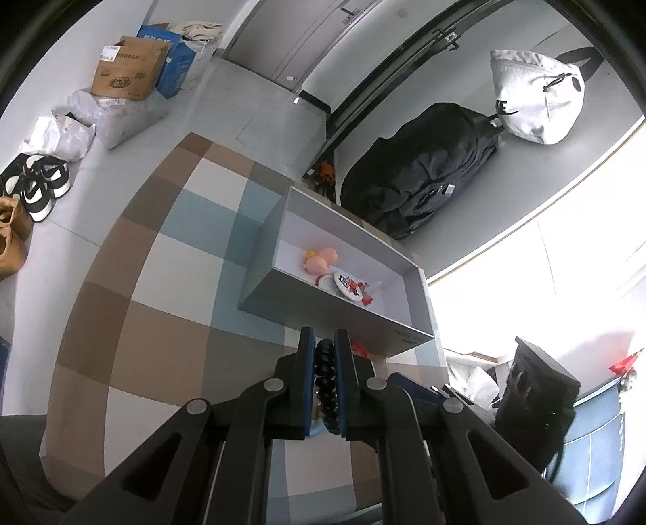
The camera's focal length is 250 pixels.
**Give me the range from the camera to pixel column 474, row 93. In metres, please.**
It's 0.561 m away.

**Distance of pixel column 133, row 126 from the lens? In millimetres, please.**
It's 588 mm away.

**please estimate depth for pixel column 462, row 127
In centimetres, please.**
Maybe 41.3 cm.

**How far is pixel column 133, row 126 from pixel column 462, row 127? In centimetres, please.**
It's about 104.1 cm.

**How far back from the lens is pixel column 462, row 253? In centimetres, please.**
Somewhere near 48.8 cm.

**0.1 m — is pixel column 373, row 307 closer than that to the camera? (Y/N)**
N

